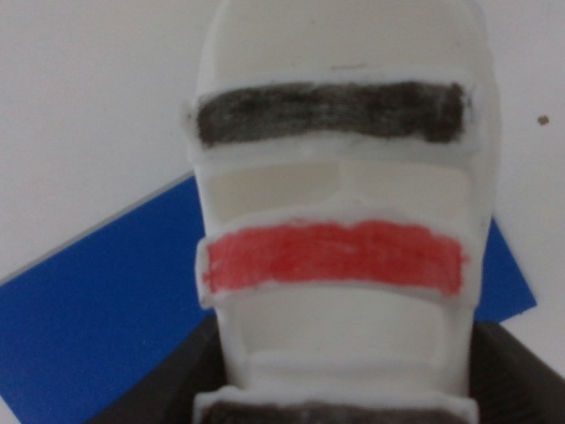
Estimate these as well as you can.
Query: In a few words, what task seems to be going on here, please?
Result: Unclear; possibly handling a banded object.
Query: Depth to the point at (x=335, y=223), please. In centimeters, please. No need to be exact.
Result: 8 cm.
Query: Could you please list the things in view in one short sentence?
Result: A white object with black and red bands, a flat blue rectangle, a pale surface with a small brown speck, and blurry dark shapes at the bottom edge.
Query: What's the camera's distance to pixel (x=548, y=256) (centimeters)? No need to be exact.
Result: 19 cm.
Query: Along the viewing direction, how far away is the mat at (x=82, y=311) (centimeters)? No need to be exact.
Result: 21 cm.
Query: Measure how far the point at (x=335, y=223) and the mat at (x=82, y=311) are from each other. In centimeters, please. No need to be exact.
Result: 16 cm.
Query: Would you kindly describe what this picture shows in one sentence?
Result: A close-up shows a white object with painted-looking black and red bands in front of a flat blue rectangle on a pale surface, with dark, blurry shapes near the bottom.
